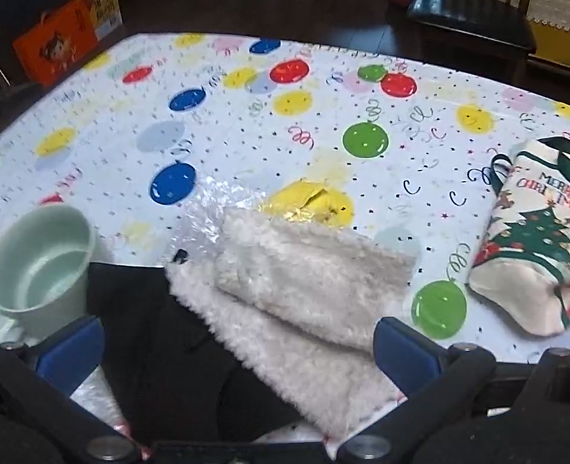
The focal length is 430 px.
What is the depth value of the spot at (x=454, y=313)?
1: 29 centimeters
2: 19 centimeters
1
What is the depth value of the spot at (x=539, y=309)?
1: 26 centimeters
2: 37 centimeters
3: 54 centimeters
1
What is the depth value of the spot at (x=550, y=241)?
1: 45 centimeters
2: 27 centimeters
2
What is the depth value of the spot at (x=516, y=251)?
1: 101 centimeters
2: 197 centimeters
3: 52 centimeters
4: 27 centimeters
4
